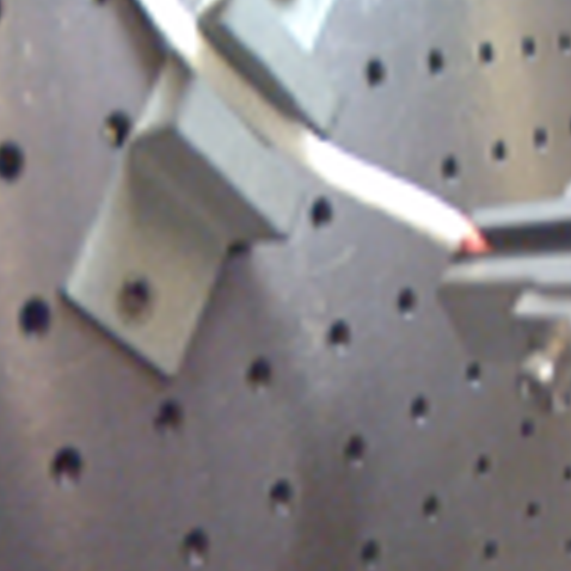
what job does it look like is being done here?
it looks like a white cable is being routed through a bracket-like fixture.
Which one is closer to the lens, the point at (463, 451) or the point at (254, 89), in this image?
the point at (254, 89)
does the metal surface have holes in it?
yes, lots of them
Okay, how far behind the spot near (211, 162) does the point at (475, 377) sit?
about 0.083 metres
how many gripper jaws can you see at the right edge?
two
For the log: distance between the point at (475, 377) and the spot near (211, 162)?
about 0.118 metres
